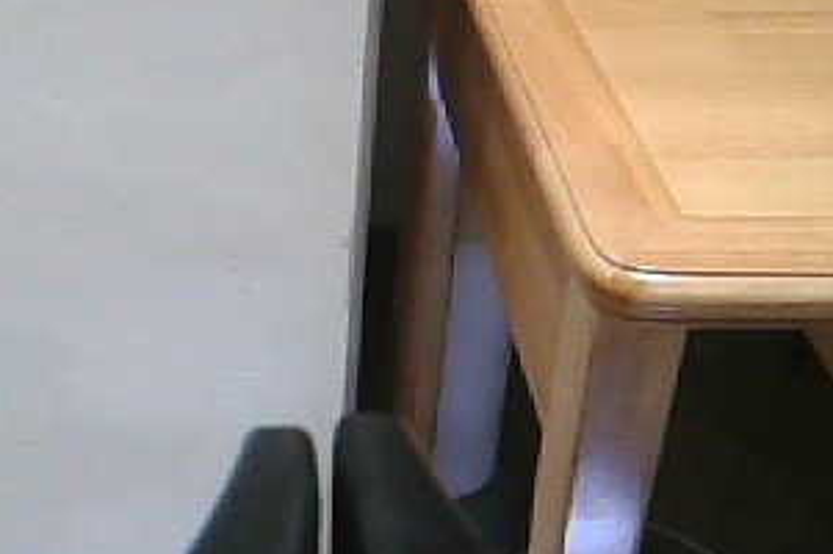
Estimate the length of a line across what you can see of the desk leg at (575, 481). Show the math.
Physical size ≈ 4.9 cm
Edge pixels: (537, 473), (645, 496)
Size in the image = √((645 - 537)² + (496 - 473)²) = 110 px
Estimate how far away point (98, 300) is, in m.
0.84
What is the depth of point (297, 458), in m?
0.11
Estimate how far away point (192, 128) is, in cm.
78.5
